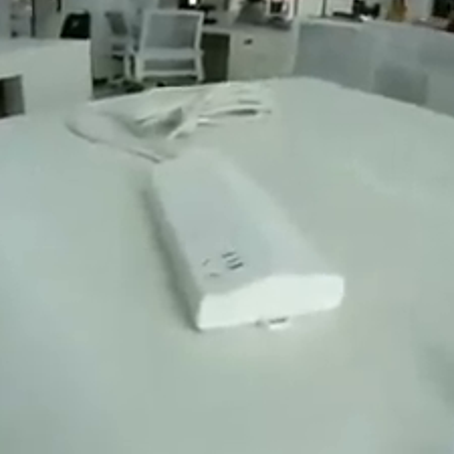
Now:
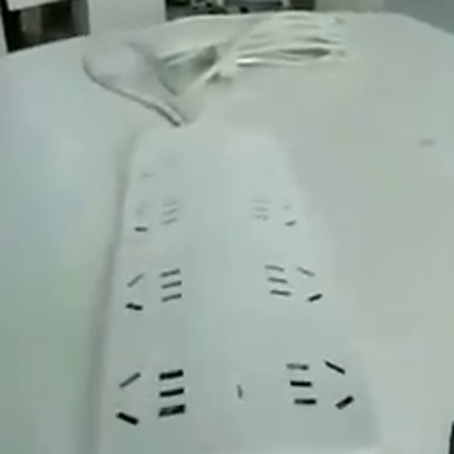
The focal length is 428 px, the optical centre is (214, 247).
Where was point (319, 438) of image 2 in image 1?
[318, 279]
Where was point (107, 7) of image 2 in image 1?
[40, 86]
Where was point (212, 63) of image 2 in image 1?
[177, 124]
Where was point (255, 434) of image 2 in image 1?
[286, 275]
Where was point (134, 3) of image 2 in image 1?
[64, 82]
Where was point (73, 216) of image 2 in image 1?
[115, 219]
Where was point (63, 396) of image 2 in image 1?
[152, 305]
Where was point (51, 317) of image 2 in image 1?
[125, 270]
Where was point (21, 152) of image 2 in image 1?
[50, 185]
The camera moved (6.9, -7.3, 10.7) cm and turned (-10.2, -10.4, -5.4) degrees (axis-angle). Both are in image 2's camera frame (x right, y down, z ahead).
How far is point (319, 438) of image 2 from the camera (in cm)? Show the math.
Same point in image 1: (318, 279)
Lens distortion: too large to triangulate
Depth by eye ≈ 11.7 cm
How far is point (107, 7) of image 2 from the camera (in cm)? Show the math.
Same point in image 1: (40, 86)
Lens distortion: too large to triangulate
Depth by eye ≈ 182.9 cm
